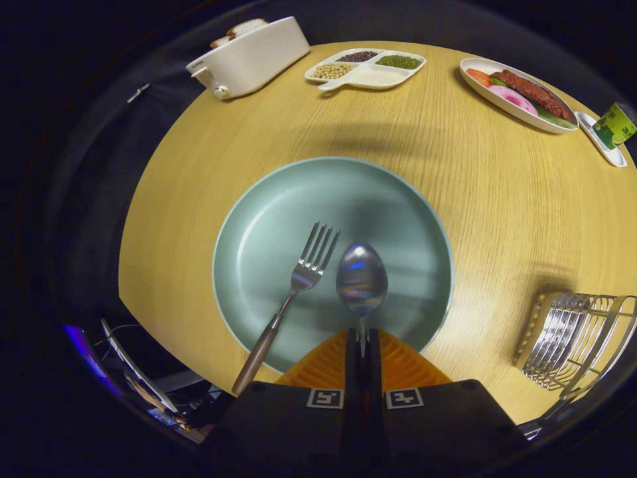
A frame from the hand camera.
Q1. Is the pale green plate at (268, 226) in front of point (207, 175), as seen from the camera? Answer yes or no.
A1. Yes.

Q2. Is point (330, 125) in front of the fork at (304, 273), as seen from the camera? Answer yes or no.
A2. No.

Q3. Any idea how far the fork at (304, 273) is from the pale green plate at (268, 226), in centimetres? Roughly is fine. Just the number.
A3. 6

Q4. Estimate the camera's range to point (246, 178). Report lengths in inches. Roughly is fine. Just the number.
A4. 9

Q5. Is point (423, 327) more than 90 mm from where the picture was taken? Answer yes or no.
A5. Yes.

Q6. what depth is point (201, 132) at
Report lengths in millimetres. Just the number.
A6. 301

